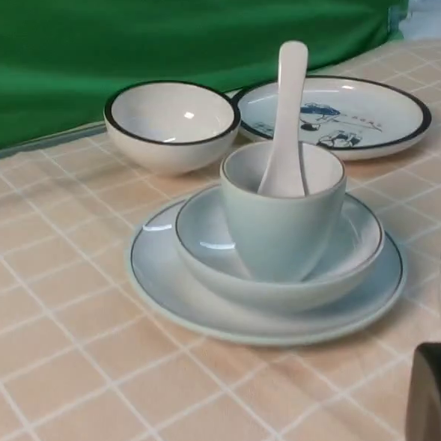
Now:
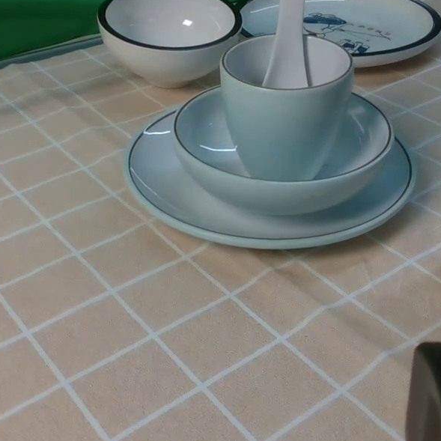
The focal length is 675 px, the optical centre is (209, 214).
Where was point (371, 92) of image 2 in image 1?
[364, 184]
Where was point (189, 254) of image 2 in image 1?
[187, 347]
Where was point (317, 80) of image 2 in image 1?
[312, 188]
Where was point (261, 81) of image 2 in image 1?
[258, 186]
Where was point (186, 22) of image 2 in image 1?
[188, 114]
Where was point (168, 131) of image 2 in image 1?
[169, 226]
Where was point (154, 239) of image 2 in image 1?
[154, 331]
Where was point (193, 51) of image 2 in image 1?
[194, 146]
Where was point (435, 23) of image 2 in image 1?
[424, 118]
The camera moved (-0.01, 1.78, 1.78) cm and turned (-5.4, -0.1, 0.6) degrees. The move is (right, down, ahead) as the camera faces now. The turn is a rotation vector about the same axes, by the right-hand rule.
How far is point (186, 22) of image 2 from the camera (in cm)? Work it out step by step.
Same point in image 1: (188, 114)
Lens distortion: small
Without the rotation = (188, 114) rotated by (5.4, 0.1, -0.6) degrees = (187, 48)
Shift in y = 48 − 22 = 26 px
Pixels from centre = 48 − 214 = -166 px
Depth = (focal length × move down − pixels from centre × move ahead) / shift = (675 × 1.78 − (-166) × 1.78) / 26 = (1201.5 − (-295.48)) / 26 = 1496.98 / 26 = 57.6 cm
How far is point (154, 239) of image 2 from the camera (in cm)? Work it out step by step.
Same point in image 1: (154, 331)
Lens distortion: small
Without the rotation = (154, 331) rotated by (5.4, 0.1, -0.6) degrees = (157, 267)
Shift in y = 267 − 239 = 28 px
Pixels from centre = 267 − 214 = 53 px
Depth = (focal length × move down − pixels from centre × move ahead) / shift = (675 × 1.78 − 53 × 1.78) / 28 = (1201.5 − 94.34) / 28 = 1107.16 / 28 = 39.5 cm
